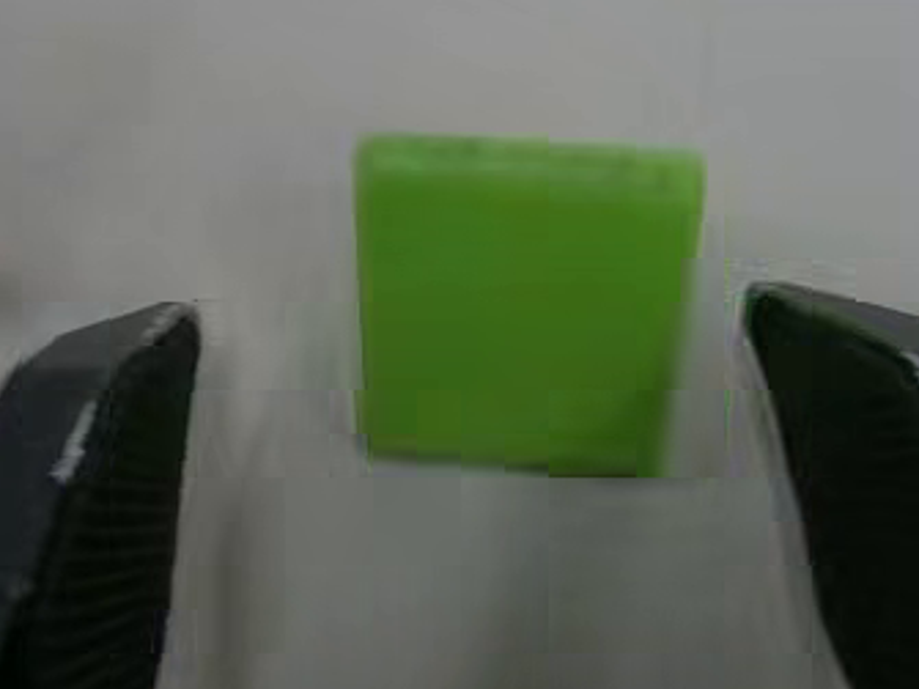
How wide do my fingers need to spread to hold the light green block at (522, 259)? Give it in cm.
=> I'd say 2.9 centimetres.
What's the depth to the light green block at (522, 259)? Give it in cm.
=> Estimated at 9.3 centimetres.
